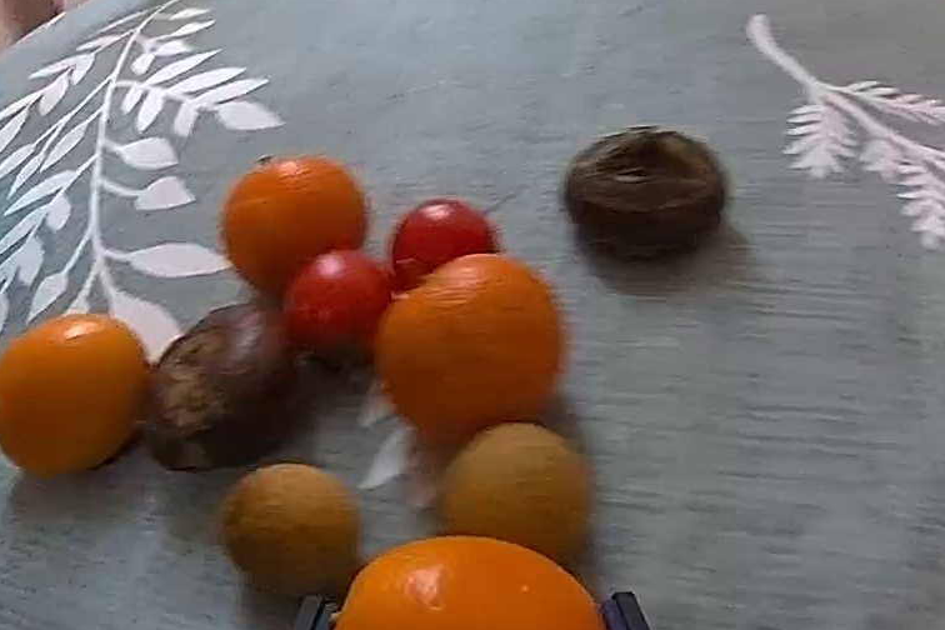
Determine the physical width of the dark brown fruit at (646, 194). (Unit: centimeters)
4.0
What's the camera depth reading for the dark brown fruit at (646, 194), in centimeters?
17.9
